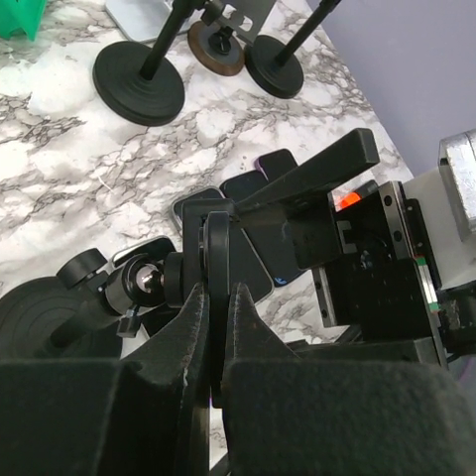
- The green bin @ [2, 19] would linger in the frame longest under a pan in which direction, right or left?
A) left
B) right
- A
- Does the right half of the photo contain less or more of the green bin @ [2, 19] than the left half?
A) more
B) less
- B
